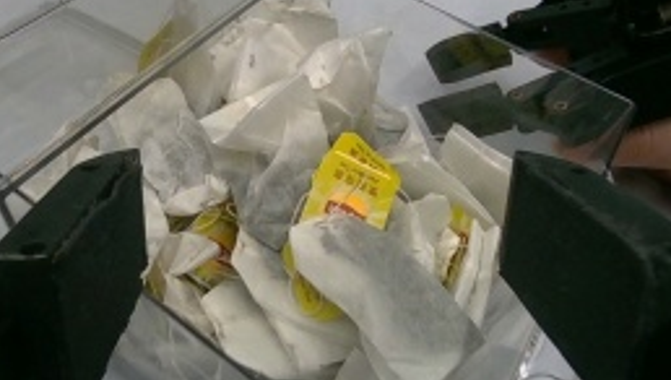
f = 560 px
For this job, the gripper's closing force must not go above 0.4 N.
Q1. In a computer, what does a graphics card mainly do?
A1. A graphics card mainly processes and produces the images shown on a display.

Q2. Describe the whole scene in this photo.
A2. A clear plastic container is filled with a jumble of white tea bags, some with yellow paper tags. Two dark gripper jaws reach in from the left and right edges of the view. More dark equipment is partly visible at the upper right.

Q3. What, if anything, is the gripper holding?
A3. The gripper's jaws are open and do not appear to be holding anything.

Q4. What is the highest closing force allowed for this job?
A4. The highest closing force allowed is 0.4 N.

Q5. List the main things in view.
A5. Tea bags, yellow tags, clear container, dark gripper jaws

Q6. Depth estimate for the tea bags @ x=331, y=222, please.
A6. 6.9 inches

